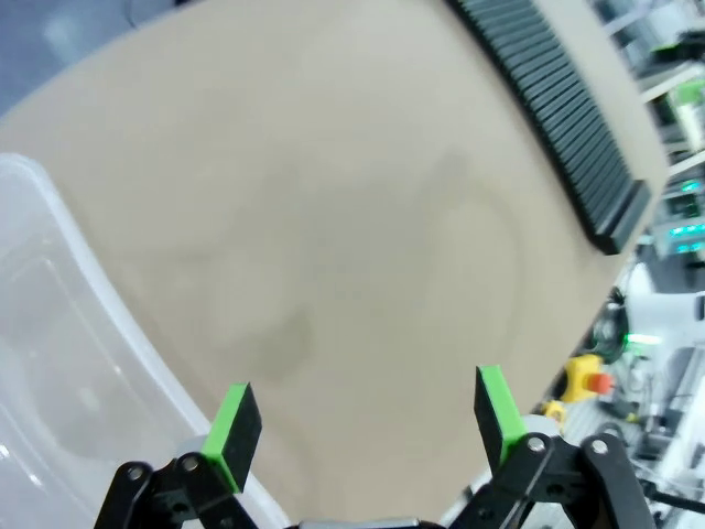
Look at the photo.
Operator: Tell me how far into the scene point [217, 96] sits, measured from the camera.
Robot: 32.2 cm
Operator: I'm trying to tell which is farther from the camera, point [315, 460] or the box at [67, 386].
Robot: point [315, 460]
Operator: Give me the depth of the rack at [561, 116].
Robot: 47.1 cm
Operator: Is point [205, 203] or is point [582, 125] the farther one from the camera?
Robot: point [582, 125]
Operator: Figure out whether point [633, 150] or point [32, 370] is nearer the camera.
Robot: point [32, 370]
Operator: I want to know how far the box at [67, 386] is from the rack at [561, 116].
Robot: 63.9 cm
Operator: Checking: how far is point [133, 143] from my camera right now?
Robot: 29.2 cm
